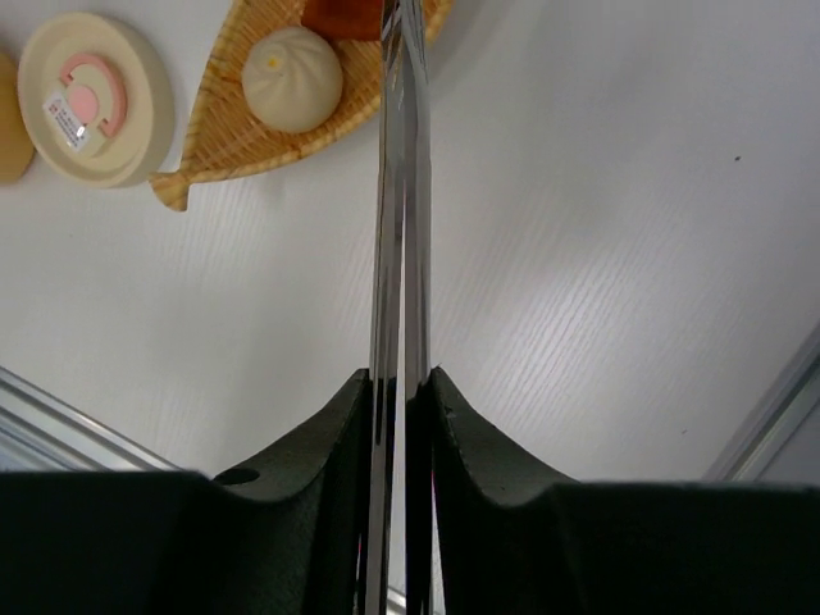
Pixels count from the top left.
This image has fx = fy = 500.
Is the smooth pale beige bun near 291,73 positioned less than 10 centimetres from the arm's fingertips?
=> Nope
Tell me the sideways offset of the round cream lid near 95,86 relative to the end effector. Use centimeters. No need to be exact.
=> left 21
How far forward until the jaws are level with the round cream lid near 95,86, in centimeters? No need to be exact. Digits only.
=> 26
